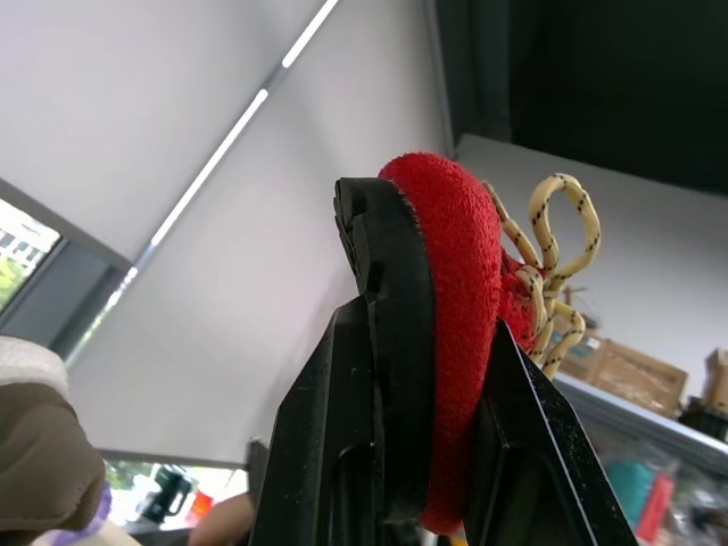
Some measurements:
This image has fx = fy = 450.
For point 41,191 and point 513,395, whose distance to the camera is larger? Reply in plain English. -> Point 41,191.
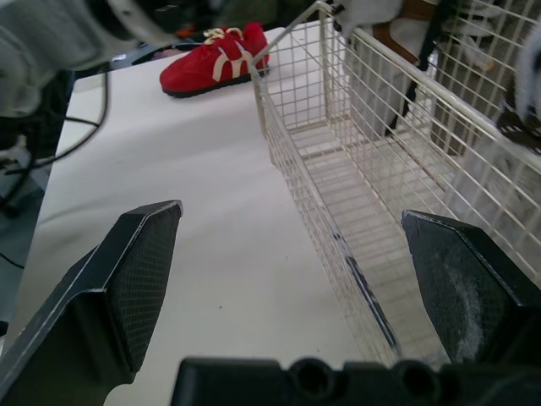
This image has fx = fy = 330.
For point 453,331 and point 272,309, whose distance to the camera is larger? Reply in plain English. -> Point 272,309.
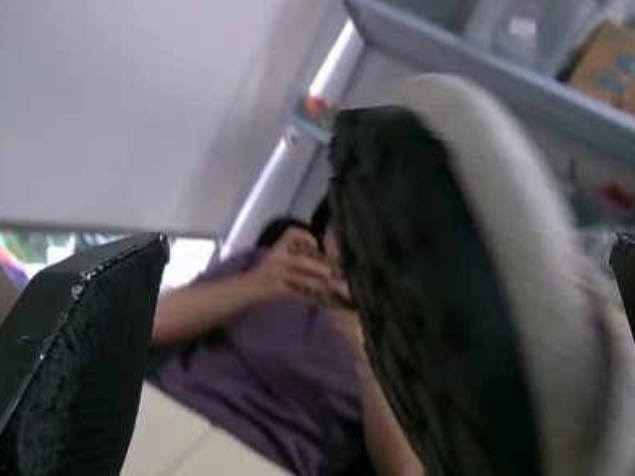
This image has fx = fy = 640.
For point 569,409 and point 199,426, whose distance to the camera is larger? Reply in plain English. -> Point 199,426.
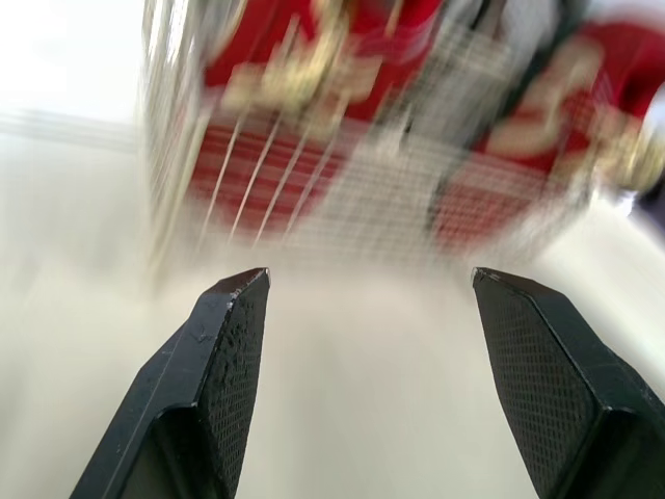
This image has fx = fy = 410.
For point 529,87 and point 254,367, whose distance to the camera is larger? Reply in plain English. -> Point 529,87.
